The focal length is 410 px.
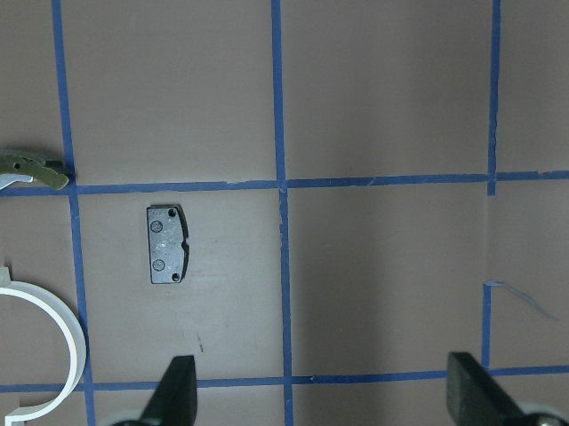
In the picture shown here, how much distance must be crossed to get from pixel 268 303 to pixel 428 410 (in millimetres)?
241

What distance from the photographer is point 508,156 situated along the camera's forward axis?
18.63 inches

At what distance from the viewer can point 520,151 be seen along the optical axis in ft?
1.552

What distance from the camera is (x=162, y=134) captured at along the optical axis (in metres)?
0.463

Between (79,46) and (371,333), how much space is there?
1.532 ft

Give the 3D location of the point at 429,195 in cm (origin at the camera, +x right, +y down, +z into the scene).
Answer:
(16.4, -1.9, 47.7)

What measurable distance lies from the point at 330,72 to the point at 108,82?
0.807 feet

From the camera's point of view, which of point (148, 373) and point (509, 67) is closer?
point (509, 67)

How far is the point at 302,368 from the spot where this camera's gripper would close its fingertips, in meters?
0.363

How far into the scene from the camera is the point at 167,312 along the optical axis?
0.488 metres

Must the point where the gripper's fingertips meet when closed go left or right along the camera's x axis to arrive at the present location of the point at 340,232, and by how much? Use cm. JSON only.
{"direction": "right", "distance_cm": 4.8}

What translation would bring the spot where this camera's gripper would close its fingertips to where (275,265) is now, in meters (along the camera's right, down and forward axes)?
(-0.027, 0.005, 0.323)

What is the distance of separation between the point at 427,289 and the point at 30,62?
520 mm

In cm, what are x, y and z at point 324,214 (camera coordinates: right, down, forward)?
(4.1, 0.2, 47.7)

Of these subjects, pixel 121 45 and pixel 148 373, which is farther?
pixel 148 373

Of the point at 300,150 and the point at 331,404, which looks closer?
the point at 300,150

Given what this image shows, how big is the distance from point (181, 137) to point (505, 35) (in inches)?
14.94

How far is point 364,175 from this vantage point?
0.473 m

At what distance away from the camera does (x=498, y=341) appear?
499mm

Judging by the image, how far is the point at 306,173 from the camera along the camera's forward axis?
47.1cm

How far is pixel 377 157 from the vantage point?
1.544 ft

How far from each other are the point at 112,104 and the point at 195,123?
94mm

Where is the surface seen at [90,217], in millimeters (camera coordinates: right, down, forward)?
(-228, 6, 473)

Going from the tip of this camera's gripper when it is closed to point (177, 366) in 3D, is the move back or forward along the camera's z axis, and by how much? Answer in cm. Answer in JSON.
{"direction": "back", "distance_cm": 2.5}

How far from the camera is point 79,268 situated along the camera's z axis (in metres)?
0.480
